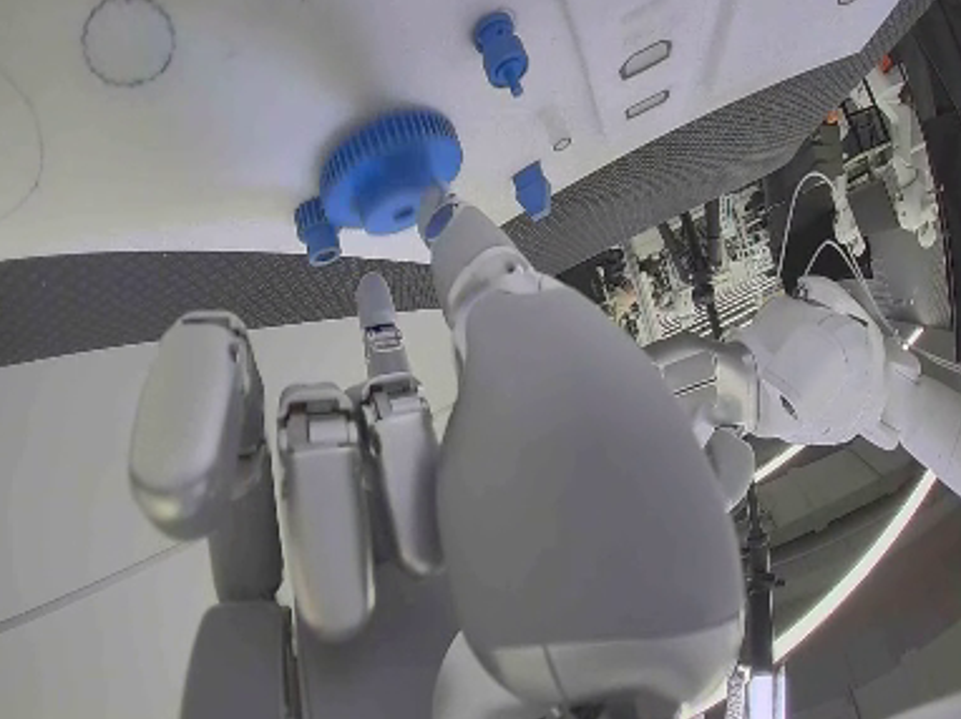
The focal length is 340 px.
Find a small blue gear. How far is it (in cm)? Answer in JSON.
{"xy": [378, 177], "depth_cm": 12.4}
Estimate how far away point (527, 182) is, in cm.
19.4
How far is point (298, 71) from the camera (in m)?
0.080
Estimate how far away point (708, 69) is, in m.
0.131
